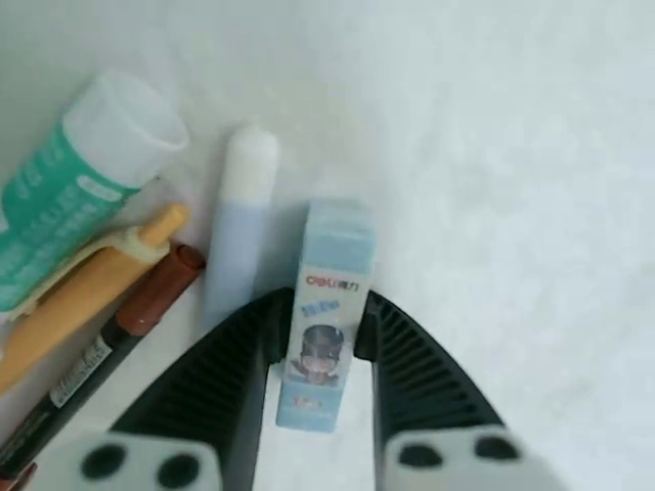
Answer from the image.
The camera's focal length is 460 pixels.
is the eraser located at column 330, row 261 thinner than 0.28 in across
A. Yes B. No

B. No

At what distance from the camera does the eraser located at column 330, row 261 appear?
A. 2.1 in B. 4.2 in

B. 4.2 in

